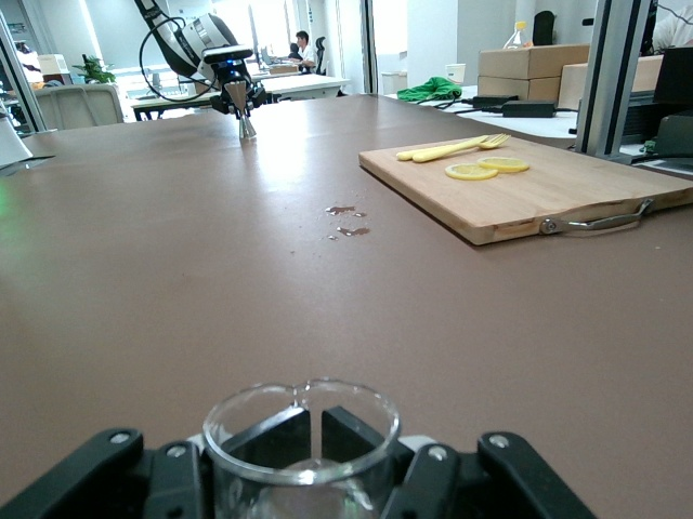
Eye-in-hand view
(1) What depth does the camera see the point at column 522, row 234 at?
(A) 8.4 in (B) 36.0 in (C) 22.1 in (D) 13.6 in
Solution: (D) 13.6 in
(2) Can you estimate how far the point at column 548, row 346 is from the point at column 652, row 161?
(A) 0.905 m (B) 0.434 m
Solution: (B) 0.434 m
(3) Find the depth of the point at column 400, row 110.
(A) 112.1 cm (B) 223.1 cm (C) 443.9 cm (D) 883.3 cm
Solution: (A) 112.1 cm
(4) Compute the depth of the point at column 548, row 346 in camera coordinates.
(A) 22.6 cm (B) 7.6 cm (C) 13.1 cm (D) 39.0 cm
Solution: (A) 22.6 cm
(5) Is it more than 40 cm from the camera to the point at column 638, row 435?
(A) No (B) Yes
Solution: (A) No
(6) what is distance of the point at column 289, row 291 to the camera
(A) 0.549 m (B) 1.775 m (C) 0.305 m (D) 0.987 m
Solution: (C) 0.305 m
